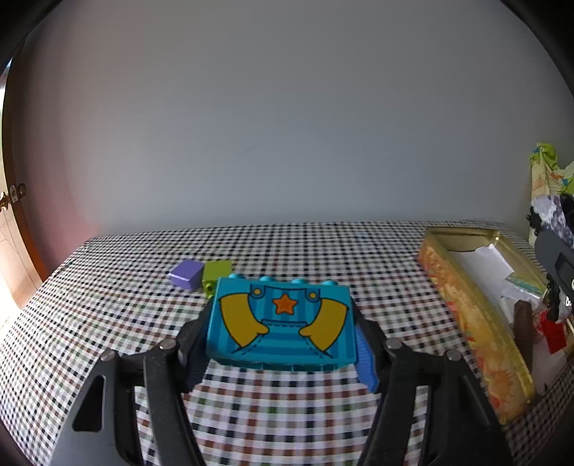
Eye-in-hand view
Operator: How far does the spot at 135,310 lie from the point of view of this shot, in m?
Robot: 0.205
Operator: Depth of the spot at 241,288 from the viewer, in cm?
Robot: 10.1
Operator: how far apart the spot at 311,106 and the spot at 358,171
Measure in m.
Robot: 0.139
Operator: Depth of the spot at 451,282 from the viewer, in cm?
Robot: 18.9
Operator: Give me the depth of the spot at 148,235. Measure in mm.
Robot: 370
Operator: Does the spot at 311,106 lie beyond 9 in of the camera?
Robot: yes
